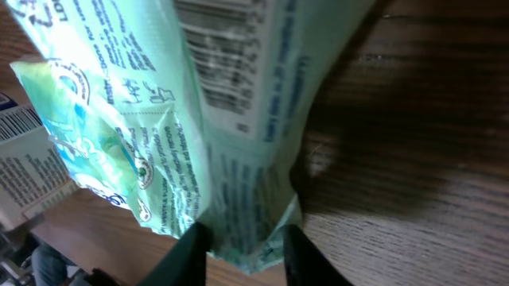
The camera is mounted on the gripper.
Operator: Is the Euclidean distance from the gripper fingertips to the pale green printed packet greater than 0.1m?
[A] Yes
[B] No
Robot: [B] No
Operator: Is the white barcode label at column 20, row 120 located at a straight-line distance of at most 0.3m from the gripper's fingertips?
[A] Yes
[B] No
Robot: [A] Yes
